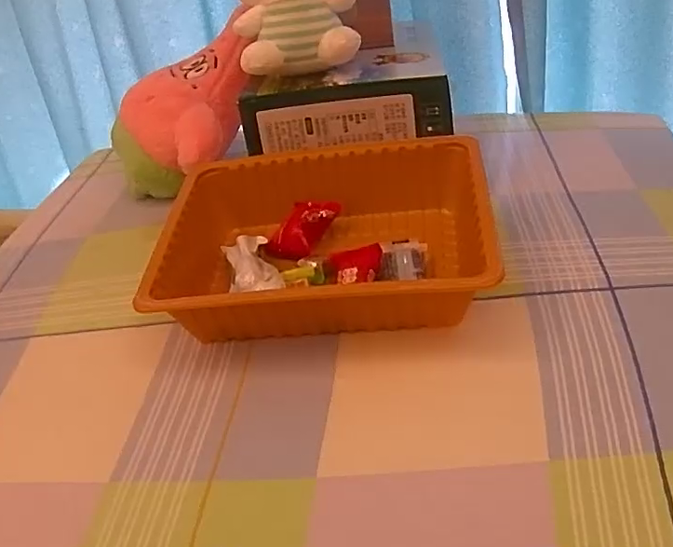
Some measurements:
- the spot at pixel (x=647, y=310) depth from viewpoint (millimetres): 511
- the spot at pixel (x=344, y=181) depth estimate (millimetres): 652
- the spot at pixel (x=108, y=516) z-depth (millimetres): 422
